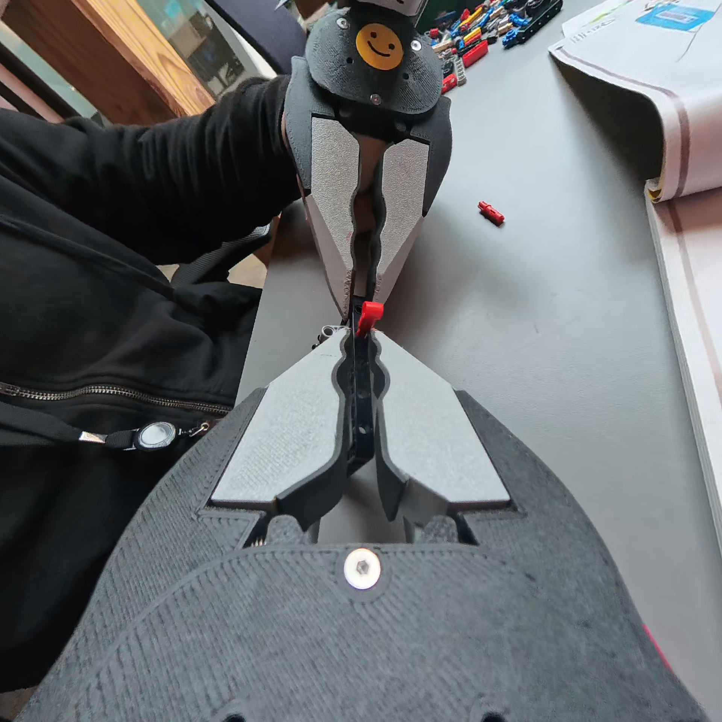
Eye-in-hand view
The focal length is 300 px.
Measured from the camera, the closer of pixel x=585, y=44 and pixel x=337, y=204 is pixel x=337, y=204.
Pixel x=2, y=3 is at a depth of 0.534 meters.
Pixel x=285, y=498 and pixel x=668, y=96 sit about 0.199 meters from each other.
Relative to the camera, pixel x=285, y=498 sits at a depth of 0.064 meters.
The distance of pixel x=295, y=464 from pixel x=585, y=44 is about 0.335 meters.
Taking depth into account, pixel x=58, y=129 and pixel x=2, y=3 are 0.599 meters apart.
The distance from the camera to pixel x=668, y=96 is 0.119 meters.
